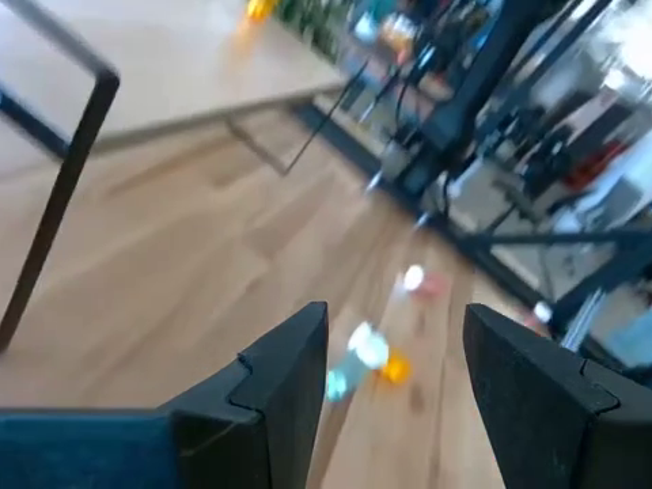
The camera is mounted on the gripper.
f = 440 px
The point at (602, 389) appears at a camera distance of 6.1 centimetres.
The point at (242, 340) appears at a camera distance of 36.0 centimetres.
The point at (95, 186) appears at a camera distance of 38.8 centimetres.
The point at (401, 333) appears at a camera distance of 49.6 centimetres.
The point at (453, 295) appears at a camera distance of 64.7 centimetres.
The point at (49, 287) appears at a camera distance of 30.0 centimetres.
